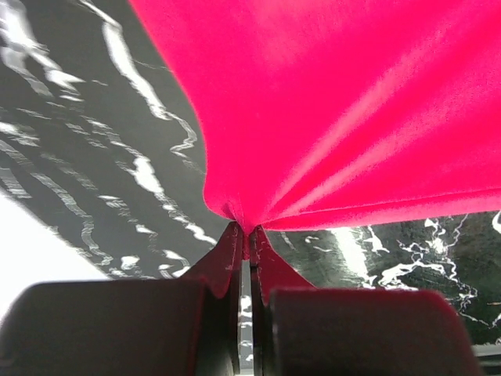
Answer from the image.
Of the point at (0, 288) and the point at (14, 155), the point at (14, 155) is lower.
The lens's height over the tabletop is 14.5 cm.
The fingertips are 4.6 cm off the tabletop.
